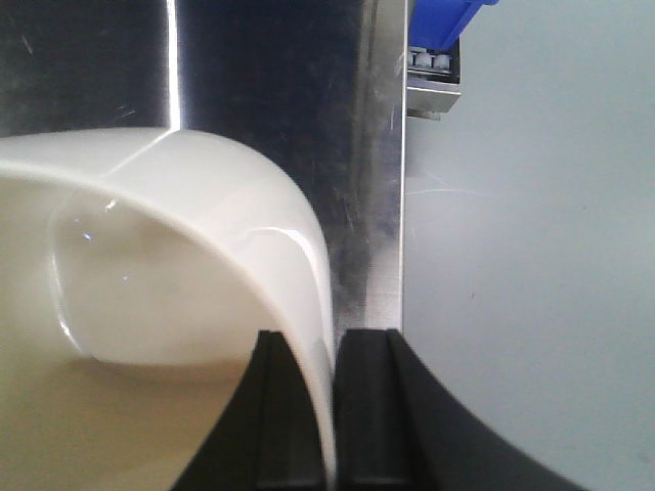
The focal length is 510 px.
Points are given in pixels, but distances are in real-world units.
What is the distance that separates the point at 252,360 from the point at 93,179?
43mm

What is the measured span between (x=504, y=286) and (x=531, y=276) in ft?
0.183

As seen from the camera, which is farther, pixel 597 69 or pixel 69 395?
pixel 597 69

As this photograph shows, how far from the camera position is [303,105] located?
0.298 m

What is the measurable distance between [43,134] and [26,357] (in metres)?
0.156

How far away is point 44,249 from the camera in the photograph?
0.168 meters

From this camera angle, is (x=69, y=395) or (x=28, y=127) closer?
(x=69, y=395)

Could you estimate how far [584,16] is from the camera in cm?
110.5

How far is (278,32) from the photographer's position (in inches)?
12.30

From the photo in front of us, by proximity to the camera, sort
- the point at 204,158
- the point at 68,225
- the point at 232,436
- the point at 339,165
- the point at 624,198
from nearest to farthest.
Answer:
the point at 232,436, the point at 204,158, the point at 68,225, the point at 339,165, the point at 624,198

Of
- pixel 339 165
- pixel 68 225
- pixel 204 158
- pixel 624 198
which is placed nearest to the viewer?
pixel 204 158

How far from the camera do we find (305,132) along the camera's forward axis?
0.957ft

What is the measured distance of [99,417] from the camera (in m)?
0.170

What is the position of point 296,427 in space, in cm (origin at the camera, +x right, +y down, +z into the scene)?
(-0.5, 3.1, 8.0)

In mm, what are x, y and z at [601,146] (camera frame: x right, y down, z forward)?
(539, -161, 1005)

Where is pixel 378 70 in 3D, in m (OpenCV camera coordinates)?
(0.029, -0.090, 0.288)

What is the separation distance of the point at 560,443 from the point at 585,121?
615 mm

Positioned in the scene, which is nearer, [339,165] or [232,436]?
[232,436]

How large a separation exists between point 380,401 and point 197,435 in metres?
0.099

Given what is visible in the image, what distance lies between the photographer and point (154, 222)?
0.570 feet

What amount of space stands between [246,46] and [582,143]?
89.4cm

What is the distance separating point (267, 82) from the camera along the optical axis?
11.91 inches

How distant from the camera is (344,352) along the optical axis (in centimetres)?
10.1
